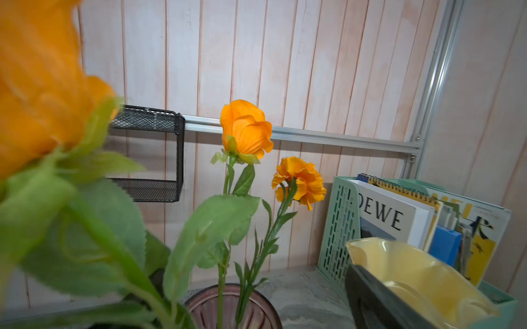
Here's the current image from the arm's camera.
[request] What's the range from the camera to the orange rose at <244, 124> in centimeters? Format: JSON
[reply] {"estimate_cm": 20.3}
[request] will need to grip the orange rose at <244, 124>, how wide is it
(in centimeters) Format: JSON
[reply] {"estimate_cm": 5.5}
